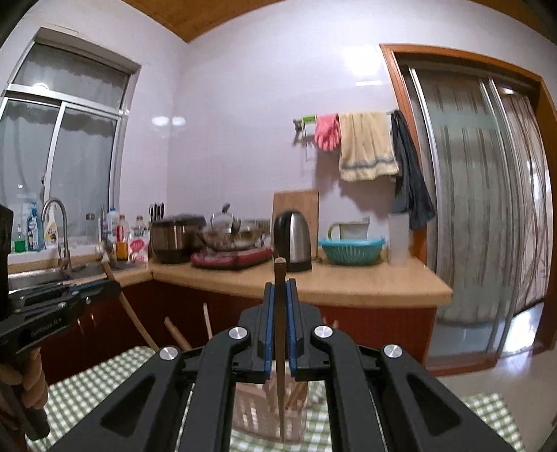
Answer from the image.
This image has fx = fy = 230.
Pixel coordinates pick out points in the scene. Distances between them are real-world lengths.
Q1. What's the as-the-crow-flies distance from the spot at (x=236, y=341) to the spot at (x=193, y=84)?
A1. about 208.3 centimeters

Q2. What's the as-the-crow-flies distance from the spot at (x=105, y=288) to the spot at (x=404, y=87)?
A2. about 143.2 centimeters

Q3. What's the as-the-crow-flies distance from the spot at (x=264, y=98) to the spot at (x=299, y=268)?
A3. about 111.1 centimeters

Q4. How far from the camera would you say the spot at (x=299, y=268) is?
A4. about 81.2 centimeters

Q5. How far is the spot at (x=272, y=59) from where the picture was taken?
A5. about 127.4 centimeters

Q6. Could you estimate how far the spot at (x=193, y=84) is from the camera?
A6. about 155.8 centimeters

